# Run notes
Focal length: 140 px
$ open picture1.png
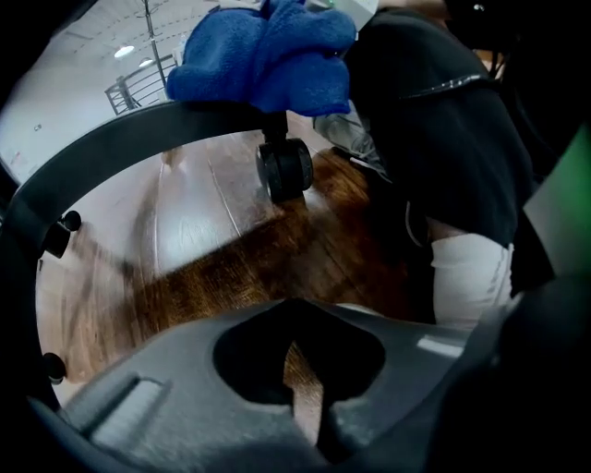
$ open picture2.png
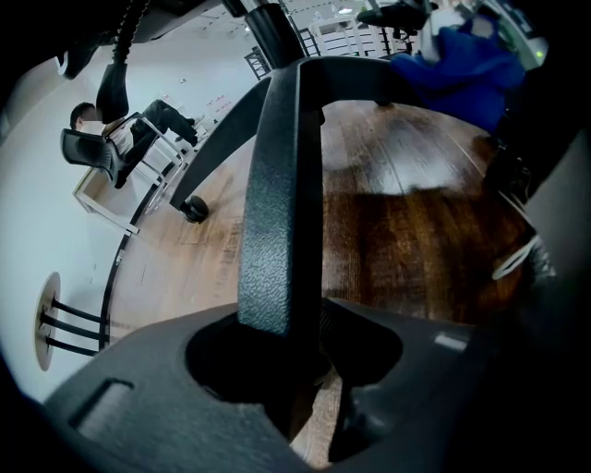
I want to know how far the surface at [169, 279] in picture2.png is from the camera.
Along the camera's viewing axis, the surface at [169, 279] in picture2.png is 26.4 cm out.
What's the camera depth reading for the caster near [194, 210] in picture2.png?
In camera coordinates, the caster near [194, 210] in picture2.png has a depth of 28.4 cm.
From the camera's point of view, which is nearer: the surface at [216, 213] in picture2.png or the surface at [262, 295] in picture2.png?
Comparing the surface at [216, 213] in picture2.png and the surface at [262, 295] in picture2.png, the smaller distance from the camera belongs to the surface at [262, 295] in picture2.png.
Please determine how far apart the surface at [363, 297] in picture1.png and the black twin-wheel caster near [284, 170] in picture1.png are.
Going straight from the surface at [363, 297] in picture1.png to the black twin-wheel caster near [284, 170] in picture1.png covers 13.8 cm.
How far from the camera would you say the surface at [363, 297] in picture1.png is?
Seen from the camera, the surface at [363, 297] in picture1.png lies at a depth of 10.8 cm.
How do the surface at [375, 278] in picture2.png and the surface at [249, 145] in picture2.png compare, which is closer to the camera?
Comparing how far the surface at [375, 278] in picture2.png and the surface at [249, 145] in picture2.png are from the camera, the nearer is the surface at [375, 278] in picture2.png.
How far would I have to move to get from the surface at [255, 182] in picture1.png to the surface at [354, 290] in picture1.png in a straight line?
Straight-line distance, the surface at [255, 182] in picture1.png to the surface at [354, 290] in picture1.png: 17.5 cm.
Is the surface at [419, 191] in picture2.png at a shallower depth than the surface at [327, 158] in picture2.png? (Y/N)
Y
